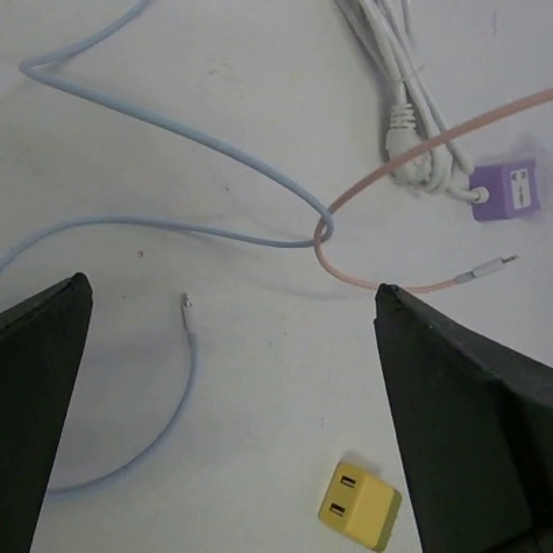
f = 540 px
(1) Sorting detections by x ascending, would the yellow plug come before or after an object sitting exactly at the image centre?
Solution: After
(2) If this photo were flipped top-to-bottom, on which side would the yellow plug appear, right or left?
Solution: Right
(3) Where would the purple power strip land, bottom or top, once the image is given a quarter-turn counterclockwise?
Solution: Top
